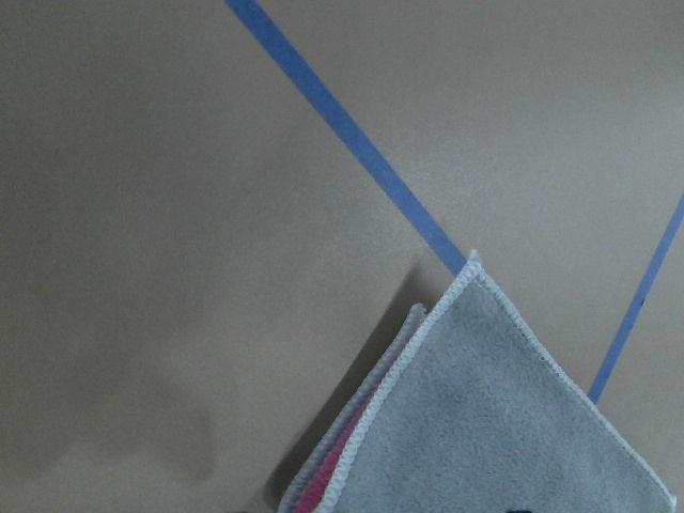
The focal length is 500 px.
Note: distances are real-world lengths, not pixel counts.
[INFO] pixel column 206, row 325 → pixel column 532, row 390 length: 16.3 cm.
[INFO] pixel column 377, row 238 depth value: 20.5 cm.
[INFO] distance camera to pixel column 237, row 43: 17.7 cm.
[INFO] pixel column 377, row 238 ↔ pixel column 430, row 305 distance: 3.9 cm.
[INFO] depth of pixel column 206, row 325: 17.1 cm.
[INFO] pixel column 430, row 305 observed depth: 21.6 cm.
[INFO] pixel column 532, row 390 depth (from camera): 24.3 cm.
